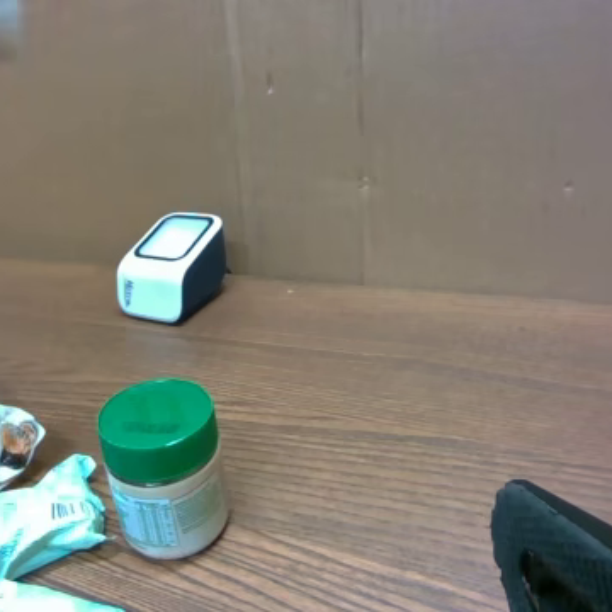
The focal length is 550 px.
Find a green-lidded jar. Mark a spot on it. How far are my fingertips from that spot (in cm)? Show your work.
Where the fingertips would meet: pixel (228, 506), depth ≈ 9.5 cm
Green-lidded jar: pixel (157, 419), depth ≈ 30.3 cm
Ahead = object depth - fingertip depth = 30.3 - 9.5 = 20.8 cm
Right of the fingertips ≈ -4.0 cm
Down from the fingertips ≈ 2.9 cm
Straight-line distance = √(ahead² + right² + down²) = √(20.8² + (-4.0)² + 2.9²) = 21.4 cm
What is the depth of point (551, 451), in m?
0.365
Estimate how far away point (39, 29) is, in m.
0.706
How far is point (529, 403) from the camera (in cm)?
41.2
